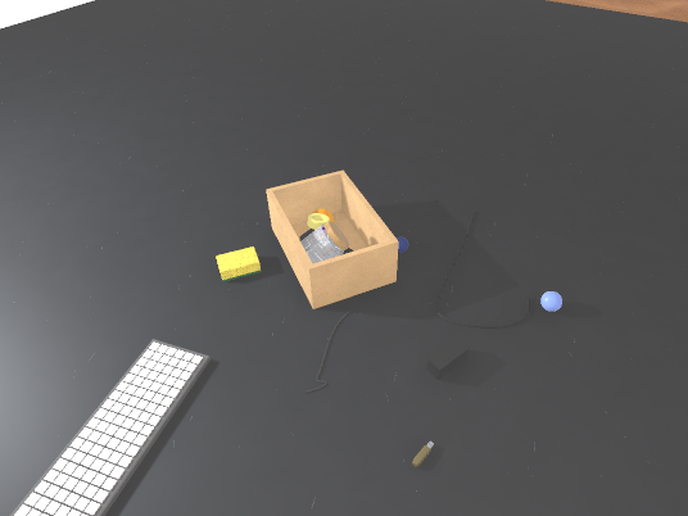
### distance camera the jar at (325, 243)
109.7 cm

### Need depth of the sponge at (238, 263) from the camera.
114.2 cm

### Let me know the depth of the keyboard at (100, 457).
84.0 cm

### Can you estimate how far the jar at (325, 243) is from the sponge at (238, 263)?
20.8 cm

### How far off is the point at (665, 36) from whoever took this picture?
222.6 cm

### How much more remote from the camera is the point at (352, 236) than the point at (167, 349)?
25.1 cm

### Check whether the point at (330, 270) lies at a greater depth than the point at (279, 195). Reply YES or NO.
NO

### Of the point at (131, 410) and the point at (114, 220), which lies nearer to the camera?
the point at (131, 410)

